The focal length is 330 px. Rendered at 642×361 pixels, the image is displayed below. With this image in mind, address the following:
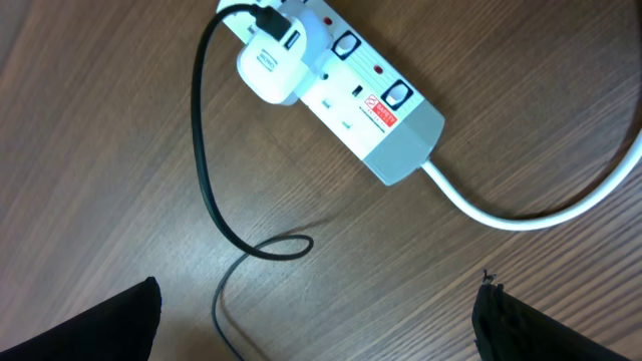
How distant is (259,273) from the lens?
1.055 feet

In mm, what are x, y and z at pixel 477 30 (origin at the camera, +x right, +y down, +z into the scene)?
(118, -110, 239)

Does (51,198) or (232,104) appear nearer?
(232,104)

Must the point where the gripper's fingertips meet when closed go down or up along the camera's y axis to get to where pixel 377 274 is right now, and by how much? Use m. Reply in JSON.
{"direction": "down", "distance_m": 0.049}

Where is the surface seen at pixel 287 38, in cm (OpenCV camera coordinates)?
(-2.1, -9.6, 22.0)

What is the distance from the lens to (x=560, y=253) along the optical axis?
0.245m

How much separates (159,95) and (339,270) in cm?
24.7

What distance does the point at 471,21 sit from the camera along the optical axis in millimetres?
239

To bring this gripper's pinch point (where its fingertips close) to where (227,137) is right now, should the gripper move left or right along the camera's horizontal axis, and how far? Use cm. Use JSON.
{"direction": "left", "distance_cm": 8.6}

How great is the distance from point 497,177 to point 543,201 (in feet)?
0.120

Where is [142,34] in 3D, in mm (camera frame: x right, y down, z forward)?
(-175, -145, 323)

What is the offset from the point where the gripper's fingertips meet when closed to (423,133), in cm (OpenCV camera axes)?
(7.8, -6.8, 14.4)

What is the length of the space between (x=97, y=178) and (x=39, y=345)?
36.7 cm

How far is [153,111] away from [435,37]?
0.899 ft

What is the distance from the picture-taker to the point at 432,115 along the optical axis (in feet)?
0.781

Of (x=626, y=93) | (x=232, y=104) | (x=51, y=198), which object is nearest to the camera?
(x=626, y=93)

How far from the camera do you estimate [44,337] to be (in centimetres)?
6.1

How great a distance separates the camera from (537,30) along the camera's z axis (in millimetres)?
228

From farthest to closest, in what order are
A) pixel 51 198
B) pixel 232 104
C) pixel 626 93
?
pixel 51 198
pixel 232 104
pixel 626 93

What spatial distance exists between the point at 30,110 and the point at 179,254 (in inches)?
9.97

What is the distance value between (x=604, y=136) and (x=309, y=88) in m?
0.213

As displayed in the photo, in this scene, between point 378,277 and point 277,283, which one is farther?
point 277,283

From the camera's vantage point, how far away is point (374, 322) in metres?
0.295

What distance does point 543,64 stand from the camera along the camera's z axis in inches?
9.05

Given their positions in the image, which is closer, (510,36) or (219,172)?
(510,36)

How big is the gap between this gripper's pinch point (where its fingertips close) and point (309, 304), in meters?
0.232

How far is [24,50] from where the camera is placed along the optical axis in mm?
371
